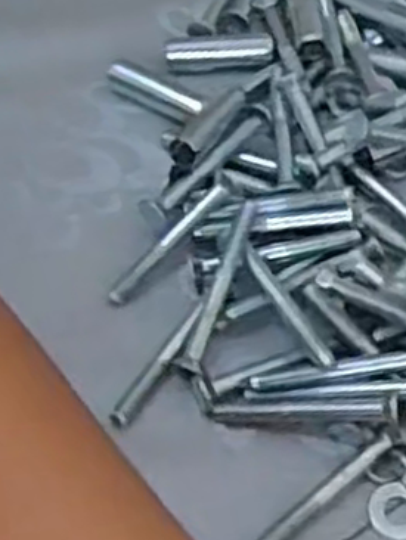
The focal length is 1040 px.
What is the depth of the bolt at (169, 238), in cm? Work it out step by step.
Endpoints: (225, 186), (110, 302)
Real size ≈ 5.3 cm
Size in the image = sqrt((225 - 110)^2 + (302 - 186)^2) = 163 px
Depth = focal length * real size / size in the image = 1040 * 5.3 / 163 = 33.8 cm
